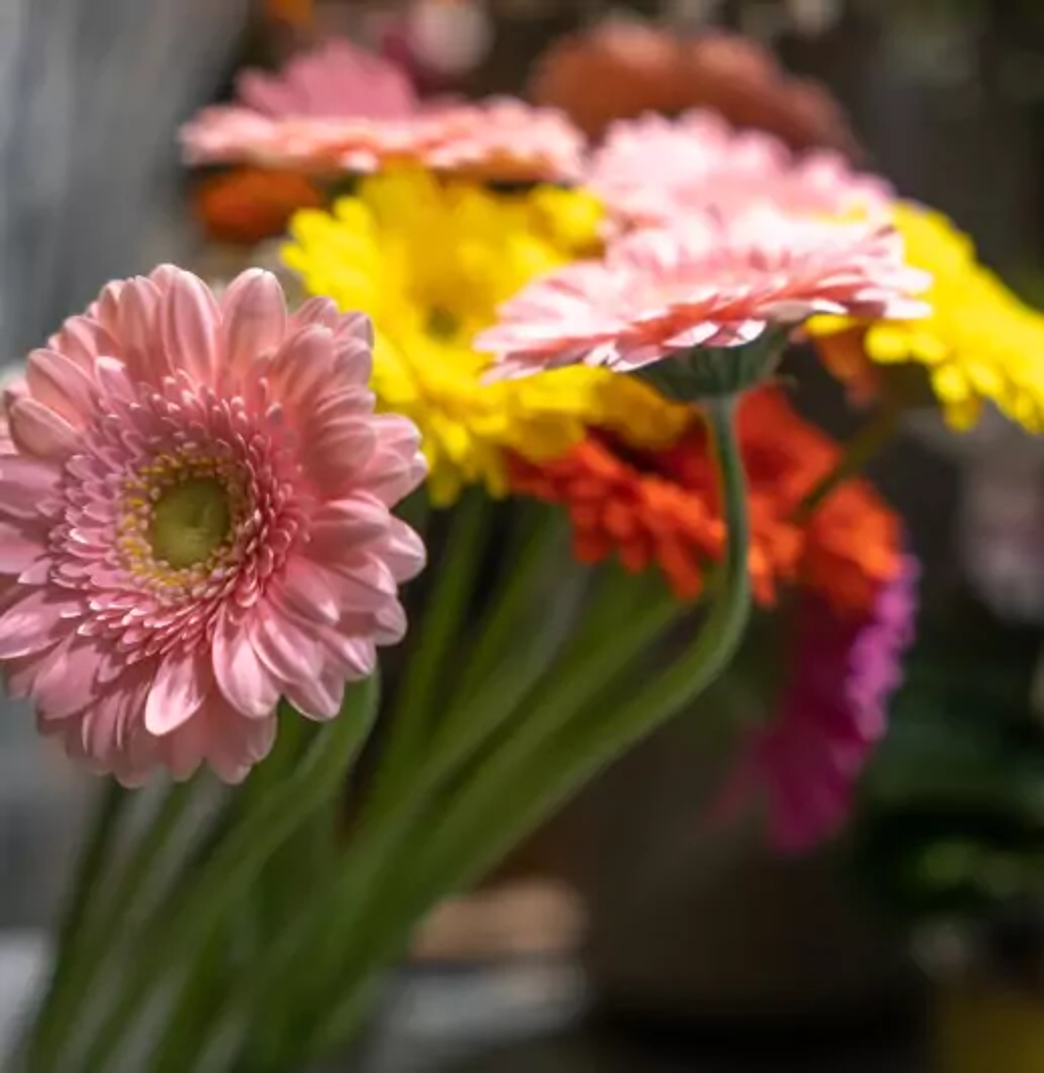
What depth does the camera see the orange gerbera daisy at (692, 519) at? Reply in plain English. Its depth is about 60.9 cm.
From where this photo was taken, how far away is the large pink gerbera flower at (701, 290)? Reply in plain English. Close to 56.5 cm.
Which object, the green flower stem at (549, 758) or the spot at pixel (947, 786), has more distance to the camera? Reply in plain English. The farther one is the spot at pixel (947, 786).
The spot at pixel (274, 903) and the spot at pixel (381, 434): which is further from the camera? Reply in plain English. I'd go with the spot at pixel (274, 903).
